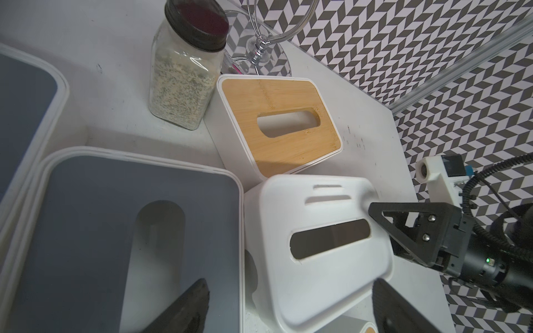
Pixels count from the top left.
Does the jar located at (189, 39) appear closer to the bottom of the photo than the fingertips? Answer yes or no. No.
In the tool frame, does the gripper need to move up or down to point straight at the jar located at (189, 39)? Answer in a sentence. To aim directly at the jar located at (189, 39), the end effector must shift, in its own frame, up.
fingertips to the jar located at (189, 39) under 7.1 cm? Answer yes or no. no
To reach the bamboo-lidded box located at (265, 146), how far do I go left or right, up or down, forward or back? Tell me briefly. Looks like 1.3 cm left, 1.9 cm up and 13.9 cm forward.
